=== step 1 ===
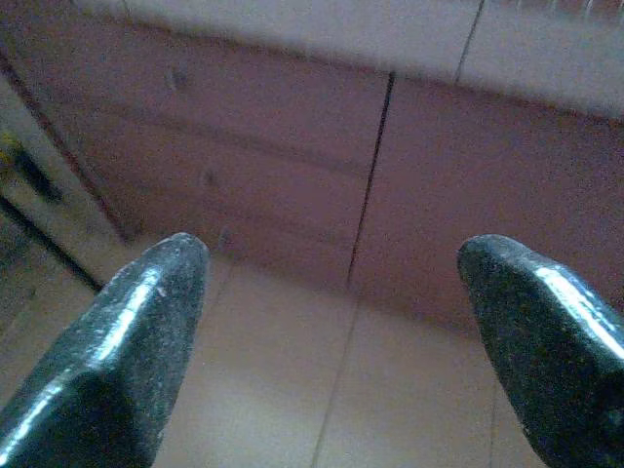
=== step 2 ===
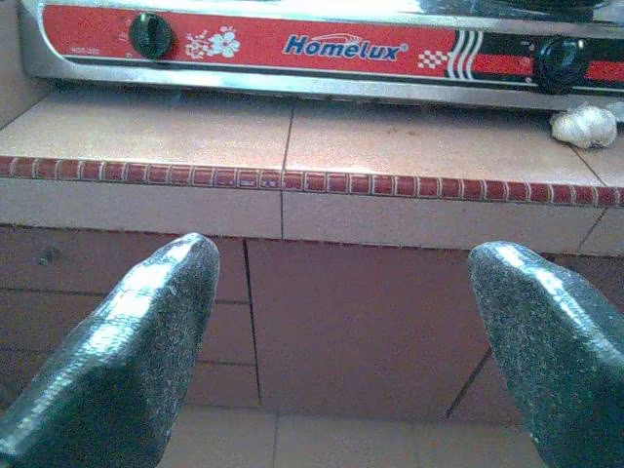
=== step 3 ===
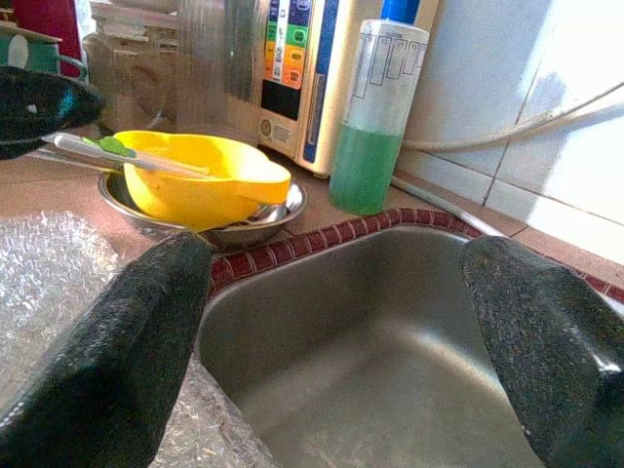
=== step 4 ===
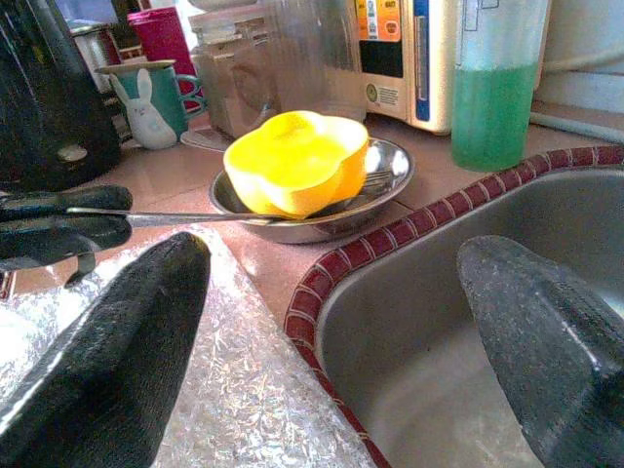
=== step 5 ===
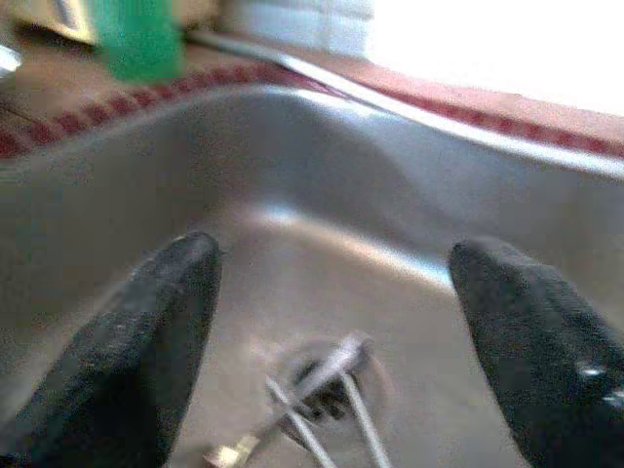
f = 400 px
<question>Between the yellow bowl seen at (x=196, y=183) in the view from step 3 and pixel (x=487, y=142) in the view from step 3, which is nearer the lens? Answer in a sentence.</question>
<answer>Of the yellow bowl seen at (x=196, y=183) in the view from step 3 and pixel (x=487, y=142) in the view from step 3, the one nearer the lens is the yellow bowl seen at (x=196, y=183) in the view from step 3.</answer>
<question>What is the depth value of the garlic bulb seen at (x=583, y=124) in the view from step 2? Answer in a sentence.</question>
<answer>The distance from the camera to the garlic bulb seen at (x=583, y=124) in the view from step 2 comes out to 0.371 metres.</answer>
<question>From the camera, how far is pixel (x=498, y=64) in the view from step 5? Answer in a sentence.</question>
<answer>Pixel (x=498, y=64) in the view from step 5 appears at a camera distance of 0.328 metres.</answer>
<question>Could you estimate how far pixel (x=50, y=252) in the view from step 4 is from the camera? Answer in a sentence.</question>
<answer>From where the picture was taken, pixel (x=50, y=252) in the view from step 4 is about 0.191 metres away.</answer>
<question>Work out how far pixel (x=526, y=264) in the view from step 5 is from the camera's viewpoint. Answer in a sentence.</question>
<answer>In camera coordinates, pixel (x=526, y=264) in the view from step 5 has a depth of 0.078 metres.</answer>
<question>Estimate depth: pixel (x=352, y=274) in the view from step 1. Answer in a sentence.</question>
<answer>Pixel (x=352, y=274) in the view from step 1 is at a depth of 0.747 metres.</answer>
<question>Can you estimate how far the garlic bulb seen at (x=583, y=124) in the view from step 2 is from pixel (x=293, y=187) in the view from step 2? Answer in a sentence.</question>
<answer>In the real scene, pixel (x=293, y=187) in the view from step 2 and the garlic bulb seen at (x=583, y=124) in the view from step 2 are separated by 0.284 metres, point to point.</answer>
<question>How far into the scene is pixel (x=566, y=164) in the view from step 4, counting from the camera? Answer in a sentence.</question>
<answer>Pixel (x=566, y=164) in the view from step 4 sits 0.334 metres from the camera.</answer>
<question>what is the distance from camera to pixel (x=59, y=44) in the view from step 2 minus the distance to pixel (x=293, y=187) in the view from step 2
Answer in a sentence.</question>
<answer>Pixel (x=59, y=44) in the view from step 2 is more remote from the camera than pixel (x=293, y=187) in the view from step 2 by 0.054 metres.</answer>
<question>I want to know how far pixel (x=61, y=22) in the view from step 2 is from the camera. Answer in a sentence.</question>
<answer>From where the picture was taken, pixel (x=61, y=22) in the view from step 2 is about 0.380 metres away.</answer>
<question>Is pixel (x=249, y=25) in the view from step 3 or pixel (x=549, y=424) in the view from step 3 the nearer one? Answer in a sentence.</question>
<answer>Comparing pixel (x=249, y=25) in the view from step 3 and pixel (x=549, y=424) in the view from step 3, the smaller distance from the camera belongs to pixel (x=549, y=424) in the view from step 3.</answer>
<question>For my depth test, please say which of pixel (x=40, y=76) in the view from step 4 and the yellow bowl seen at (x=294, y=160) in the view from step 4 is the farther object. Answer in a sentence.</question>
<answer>Of pixel (x=40, y=76) in the view from step 4 and the yellow bowl seen at (x=294, y=160) in the view from step 4, the one farther from the camera is pixel (x=40, y=76) in the view from step 4.</answer>
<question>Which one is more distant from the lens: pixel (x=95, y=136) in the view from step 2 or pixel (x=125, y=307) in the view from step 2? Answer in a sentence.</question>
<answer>Of the two, pixel (x=95, y=136) in the view from step 2 and pixel (x=125, y=307) in the view from step 2, the farther is pixel (x=95, y=136) in the view from step 2.</answer>
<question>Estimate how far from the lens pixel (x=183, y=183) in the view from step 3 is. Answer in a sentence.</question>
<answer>The z-distance from the camera to pixel (x=183, y=183) in the view from step 3 is 0.256 metres.</answer>
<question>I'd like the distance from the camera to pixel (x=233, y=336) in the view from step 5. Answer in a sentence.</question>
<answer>From where the picture was taken, pixel (x=233, y=336) in the view from step 5 is about 0.316 metres away.</answer>
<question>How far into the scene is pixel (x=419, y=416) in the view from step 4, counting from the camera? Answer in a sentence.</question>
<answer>Pixel (x=419, y=416) in the view from step 4 has a depth from the camera of 0.314 metres.</answer>
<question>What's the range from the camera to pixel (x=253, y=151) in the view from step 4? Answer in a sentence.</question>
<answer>Pixel (x=253, y=151) in the view from step 4 is at a depth of 0.293 metres.</answer>
